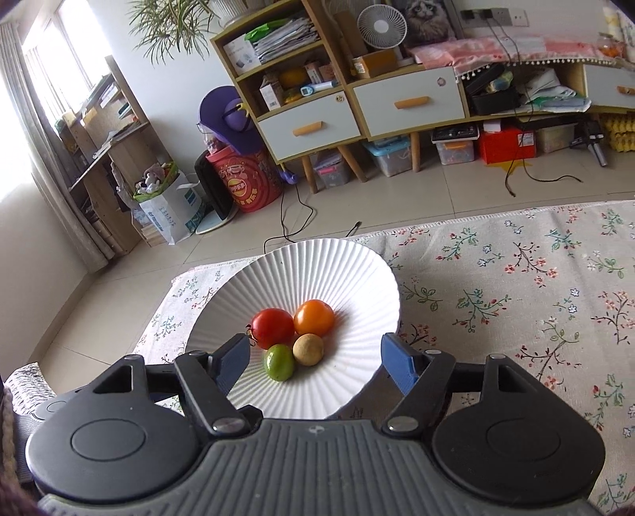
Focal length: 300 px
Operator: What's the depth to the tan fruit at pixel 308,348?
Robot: 227 millimeters
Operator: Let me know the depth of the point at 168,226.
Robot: 1443 millimeters
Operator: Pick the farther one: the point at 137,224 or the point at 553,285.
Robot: the point at 137,224
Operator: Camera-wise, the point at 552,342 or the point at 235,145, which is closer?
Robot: the point at 552,342
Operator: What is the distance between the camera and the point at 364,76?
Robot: 818 millimeters
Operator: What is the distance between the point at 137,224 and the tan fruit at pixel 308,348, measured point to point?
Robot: 1780 millimeters
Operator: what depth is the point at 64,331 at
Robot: 1442 millimeters
